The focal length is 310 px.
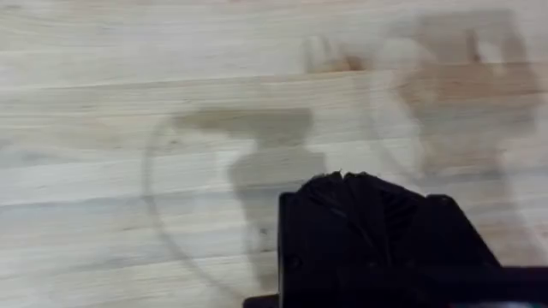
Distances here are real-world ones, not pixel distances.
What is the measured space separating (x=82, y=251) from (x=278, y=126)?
0.295 m

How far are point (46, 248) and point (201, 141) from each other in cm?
23.5

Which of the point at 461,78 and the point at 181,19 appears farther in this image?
the point at 461,78

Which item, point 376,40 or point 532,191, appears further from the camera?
point 532,191

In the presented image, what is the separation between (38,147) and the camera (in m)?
0.378

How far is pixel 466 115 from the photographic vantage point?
0.425m

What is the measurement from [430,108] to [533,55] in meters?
0.165

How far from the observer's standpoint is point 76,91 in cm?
37.6

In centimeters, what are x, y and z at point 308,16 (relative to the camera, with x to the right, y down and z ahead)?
(4.7, -17.8, 39.5)

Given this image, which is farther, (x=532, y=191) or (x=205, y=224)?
(x=532, y=191)

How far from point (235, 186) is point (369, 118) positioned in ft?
0.648

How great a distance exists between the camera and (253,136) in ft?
1.313

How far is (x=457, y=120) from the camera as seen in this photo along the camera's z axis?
0.424 meters

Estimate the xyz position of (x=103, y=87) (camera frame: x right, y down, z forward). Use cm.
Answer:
(-20.5, -8.4, 37.9)

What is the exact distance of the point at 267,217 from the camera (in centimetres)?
41.0

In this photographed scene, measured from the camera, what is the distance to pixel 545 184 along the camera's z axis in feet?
1.451

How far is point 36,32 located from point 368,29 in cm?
40.4

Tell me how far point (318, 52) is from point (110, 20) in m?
0.256

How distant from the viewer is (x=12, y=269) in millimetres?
388

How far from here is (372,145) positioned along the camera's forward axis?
0.416 m

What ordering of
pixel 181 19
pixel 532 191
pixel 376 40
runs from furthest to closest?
1. pixel 532 191
2. pixel 376 40
3. pixel 181 19

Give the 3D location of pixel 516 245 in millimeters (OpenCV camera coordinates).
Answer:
(350, 127, 444)

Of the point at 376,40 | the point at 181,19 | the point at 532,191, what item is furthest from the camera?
the point at 532,191
